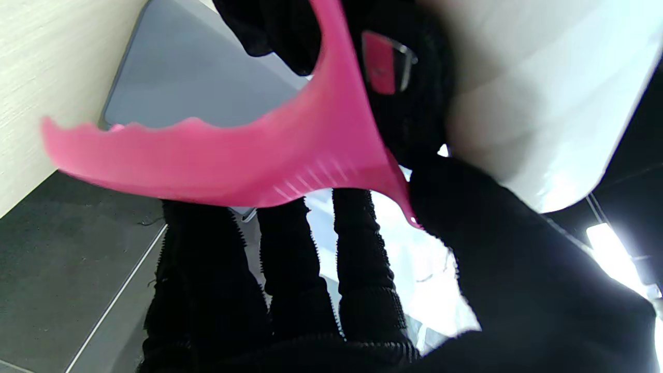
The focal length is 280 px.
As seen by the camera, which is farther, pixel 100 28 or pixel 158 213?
pixel 158 213

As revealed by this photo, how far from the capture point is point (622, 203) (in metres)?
2.073

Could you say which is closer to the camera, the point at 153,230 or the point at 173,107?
the point at 173,107

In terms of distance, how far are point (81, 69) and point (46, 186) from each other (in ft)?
0.739

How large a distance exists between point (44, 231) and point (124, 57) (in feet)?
0.848

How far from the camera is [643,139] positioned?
207.7 centimetres

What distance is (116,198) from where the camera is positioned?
44.3cm

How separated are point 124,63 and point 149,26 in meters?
0.060

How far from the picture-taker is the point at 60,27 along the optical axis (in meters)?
0.226

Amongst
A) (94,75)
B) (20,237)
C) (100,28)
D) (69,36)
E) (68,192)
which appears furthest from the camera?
(68,192)

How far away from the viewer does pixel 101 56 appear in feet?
0.982

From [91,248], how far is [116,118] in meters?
0.185

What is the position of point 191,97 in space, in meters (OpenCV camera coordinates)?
(-0.169, -0.120, 0.363)

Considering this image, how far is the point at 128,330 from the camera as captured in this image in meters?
0.370

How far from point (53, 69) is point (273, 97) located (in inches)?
8.21

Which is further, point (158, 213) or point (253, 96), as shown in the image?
point (158, 213)

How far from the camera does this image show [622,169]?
84.45 inches

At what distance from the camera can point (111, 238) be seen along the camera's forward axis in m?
0.413

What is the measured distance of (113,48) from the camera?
0.312 m

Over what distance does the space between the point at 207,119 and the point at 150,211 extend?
0.648 feet

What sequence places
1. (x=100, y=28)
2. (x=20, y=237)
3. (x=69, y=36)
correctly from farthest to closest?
1. (x=20, y=237)
2. (x=100, y=28)
3. (x=69, y=36)

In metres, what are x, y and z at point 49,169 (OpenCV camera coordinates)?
(-0.330, -0.026, 0.337)

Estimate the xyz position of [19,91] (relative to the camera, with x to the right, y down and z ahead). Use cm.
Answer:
(-24.8, -8.1, 22.6)
